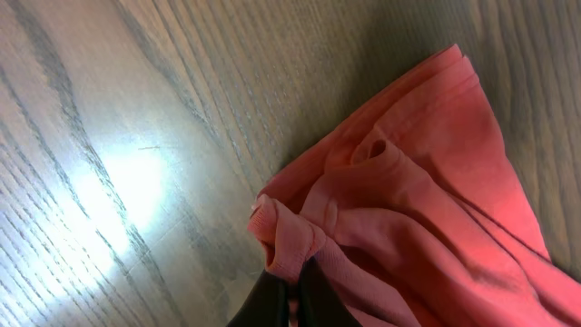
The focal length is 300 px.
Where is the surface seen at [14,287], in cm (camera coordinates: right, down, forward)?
(-16.0, 7.1, 16.9)

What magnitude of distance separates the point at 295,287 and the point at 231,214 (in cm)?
11.3

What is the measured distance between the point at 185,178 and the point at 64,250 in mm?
81

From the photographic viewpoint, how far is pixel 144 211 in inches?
6.86

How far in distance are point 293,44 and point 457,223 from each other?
156 millimetres

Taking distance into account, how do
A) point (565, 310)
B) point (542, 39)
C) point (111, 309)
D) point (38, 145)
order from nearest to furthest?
point (38, 145) → point (111, 309) → point (542, 39) → point (565, 310)

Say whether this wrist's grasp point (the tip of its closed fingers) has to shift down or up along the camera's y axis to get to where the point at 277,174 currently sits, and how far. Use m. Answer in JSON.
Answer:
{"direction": "up", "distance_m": 0.027}

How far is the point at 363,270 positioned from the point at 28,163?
203 millimetres

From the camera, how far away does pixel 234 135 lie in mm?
176

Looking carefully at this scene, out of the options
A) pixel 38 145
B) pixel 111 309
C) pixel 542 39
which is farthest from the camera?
pixel 542 39

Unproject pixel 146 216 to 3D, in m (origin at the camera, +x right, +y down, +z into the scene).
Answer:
(-0.087, 0.032, 0.175)

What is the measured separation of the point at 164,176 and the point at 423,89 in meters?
0.165

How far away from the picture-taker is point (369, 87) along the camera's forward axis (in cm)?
18.6

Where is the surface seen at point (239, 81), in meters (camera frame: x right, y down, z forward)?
(-0.031, -0.048, 0.171)

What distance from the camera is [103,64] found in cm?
15.8

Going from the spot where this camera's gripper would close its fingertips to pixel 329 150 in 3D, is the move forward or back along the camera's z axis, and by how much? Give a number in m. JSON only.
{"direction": "forward", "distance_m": 0.082}

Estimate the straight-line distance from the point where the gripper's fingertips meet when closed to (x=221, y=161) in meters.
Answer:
0.098

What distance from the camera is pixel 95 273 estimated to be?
175 mm

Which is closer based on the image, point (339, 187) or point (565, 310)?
point (339, 187)

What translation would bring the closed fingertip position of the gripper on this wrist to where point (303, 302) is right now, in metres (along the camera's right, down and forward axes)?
(0.003, -0.002, -0.028)

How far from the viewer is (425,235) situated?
189 millimetres

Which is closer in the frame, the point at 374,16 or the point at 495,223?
the point at 374,16

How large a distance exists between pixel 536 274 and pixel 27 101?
1.138 ft

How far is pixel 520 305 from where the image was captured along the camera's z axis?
0.684 feet

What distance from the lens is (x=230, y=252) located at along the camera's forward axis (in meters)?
0.187

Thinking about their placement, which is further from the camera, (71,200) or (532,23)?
(532,23)

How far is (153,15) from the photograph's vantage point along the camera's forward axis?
0.158 m
